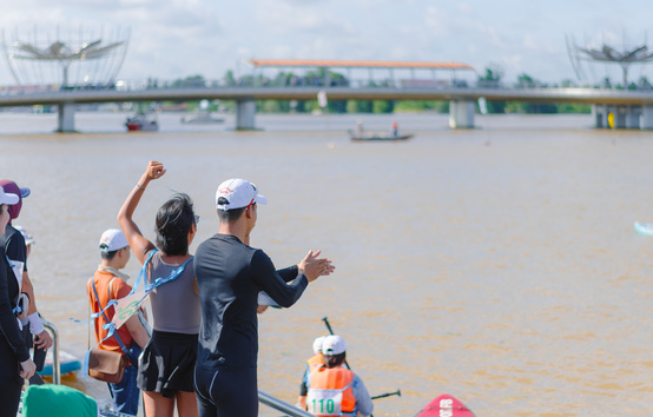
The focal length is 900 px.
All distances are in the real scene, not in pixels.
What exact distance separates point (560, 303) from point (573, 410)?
18.2 feet

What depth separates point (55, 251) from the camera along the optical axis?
20354mm

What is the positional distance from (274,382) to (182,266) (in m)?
6.03

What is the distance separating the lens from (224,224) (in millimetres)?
4227

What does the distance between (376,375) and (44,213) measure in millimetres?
19693

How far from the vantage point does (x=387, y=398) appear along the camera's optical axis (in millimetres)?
9837

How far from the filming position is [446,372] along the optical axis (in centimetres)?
1086

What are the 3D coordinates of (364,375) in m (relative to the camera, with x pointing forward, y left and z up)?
(10.66, -0.45, -1.98)

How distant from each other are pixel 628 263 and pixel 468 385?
9695 mm

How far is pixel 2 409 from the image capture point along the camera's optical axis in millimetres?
4535

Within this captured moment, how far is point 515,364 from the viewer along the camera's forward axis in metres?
11.2

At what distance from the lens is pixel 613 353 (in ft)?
38.1

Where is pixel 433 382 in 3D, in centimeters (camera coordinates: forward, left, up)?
(1047, -125, -203)

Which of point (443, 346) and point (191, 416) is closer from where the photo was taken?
point (191, 416)

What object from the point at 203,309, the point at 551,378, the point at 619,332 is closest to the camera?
the point at 203,309

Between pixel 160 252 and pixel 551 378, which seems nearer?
pixel 160 252

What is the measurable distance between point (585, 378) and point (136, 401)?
19.3 feet

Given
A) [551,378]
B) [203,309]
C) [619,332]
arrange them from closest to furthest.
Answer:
[203,309], [551,378], [619,332]

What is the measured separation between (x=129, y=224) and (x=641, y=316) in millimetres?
10691

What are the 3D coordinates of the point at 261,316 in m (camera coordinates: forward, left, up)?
(13.53, 0.98, -1.62)

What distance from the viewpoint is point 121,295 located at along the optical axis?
6.28 meters

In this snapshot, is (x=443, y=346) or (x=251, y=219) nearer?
(x=251, y=219)

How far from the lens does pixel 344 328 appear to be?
13064mm
